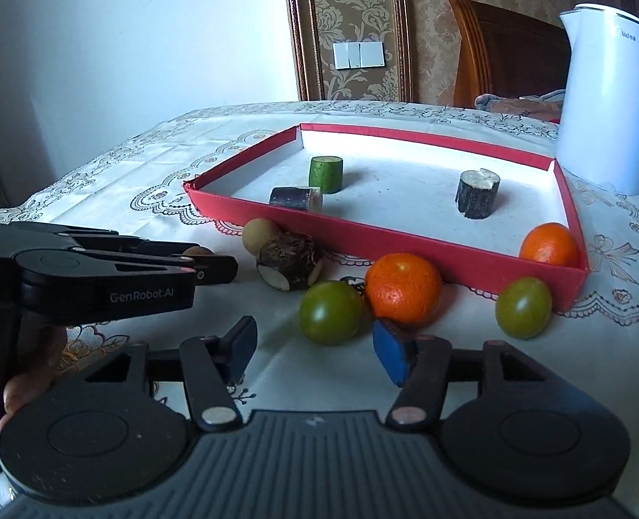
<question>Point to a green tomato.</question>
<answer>[331, 313]</answer>
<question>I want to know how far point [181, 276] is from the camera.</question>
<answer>0.144 m.</answer>
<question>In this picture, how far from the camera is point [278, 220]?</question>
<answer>0.235 m.</answer>
